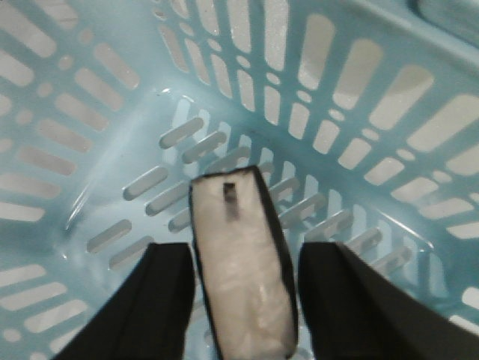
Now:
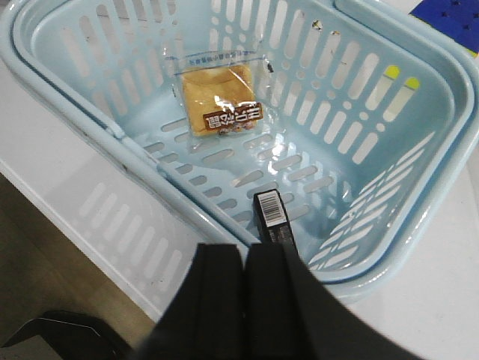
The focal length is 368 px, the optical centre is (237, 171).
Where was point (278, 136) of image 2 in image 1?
[310, 180]
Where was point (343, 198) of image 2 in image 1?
[433, 289]
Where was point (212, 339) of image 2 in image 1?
on the gripper
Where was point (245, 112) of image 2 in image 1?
hidden
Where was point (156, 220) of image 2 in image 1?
hidden
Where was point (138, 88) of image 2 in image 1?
[61, 154]
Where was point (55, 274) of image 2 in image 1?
hidden
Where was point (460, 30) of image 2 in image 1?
out of view
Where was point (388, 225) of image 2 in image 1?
out of view
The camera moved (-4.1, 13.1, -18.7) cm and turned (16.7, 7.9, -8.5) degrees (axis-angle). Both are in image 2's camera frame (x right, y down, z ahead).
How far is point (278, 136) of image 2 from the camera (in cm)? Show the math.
In image 1: (310, 180)
Lens distortion: small
Without the rotation = (310, 180) rotated by (-16.7, -7.9, 8.5) degrees = (250, 297)
Shift in y = 297 − 136 = 161 px
Pixels from centre = 297 − 171 = 126 px
Depth = (focal length × move down − pixels from centre × move ahead) ÷ shift = (368 × 13.1 − 126 × (-18.7)) ÷ 161 = (4820.8 − (-2356.2)) ÷ 161 = 7177 ÷ 161 = 44.6 cm
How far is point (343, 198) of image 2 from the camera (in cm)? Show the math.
In image 1: (433, 289)
Lens distortion: small
Without the rotation = (433, 289) rotated by (-16.7, -7.9, 8.5) degrees = (368, 439)
Shift in y = 439 − 198 = 241 px
Pixels from centre = 439 − 171 = 268 px
Depth = (focal length × move down − pixels from centre × move ahead) ÷ shift = (368 × 13.1 − 268 × (-18.7)) ÷ 241 = (4820.8 − (-5011.6)) ÷ 241 = 9832.4 ÷ 241 = 40.8 cm
